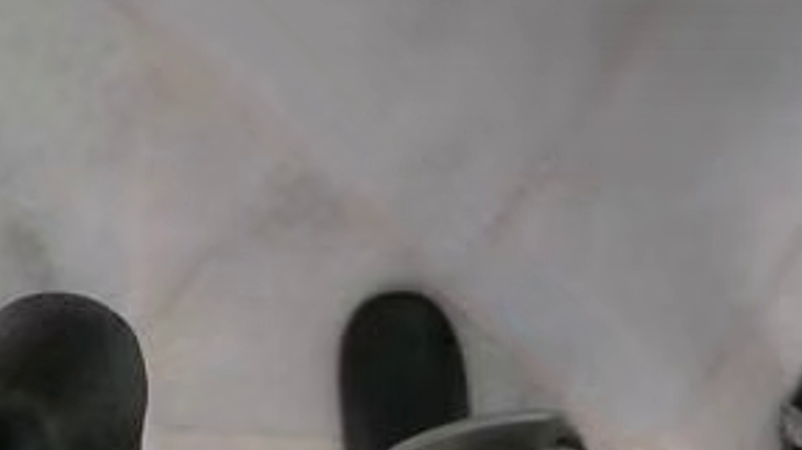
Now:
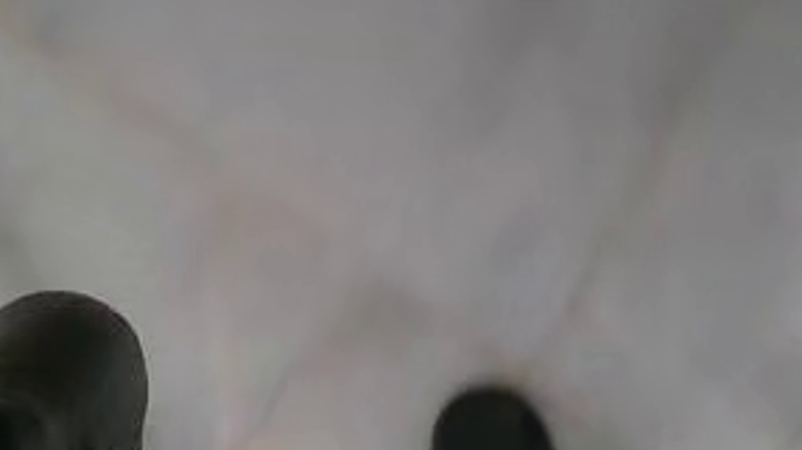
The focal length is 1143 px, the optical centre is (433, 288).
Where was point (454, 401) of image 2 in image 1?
[367, 303]
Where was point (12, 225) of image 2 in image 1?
out of view
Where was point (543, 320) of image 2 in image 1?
[470, 233]
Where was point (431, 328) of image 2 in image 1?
[356, 228]
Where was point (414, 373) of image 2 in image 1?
[333, 271]
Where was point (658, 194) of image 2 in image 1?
[601, 120]
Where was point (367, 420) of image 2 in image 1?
[280, 314]
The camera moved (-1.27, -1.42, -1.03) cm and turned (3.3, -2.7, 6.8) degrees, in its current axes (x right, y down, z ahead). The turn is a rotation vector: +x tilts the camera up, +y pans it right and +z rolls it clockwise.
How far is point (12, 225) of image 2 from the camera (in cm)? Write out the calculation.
In image 1: out of view, so can't triangulate
Depth: about 60.1 cm
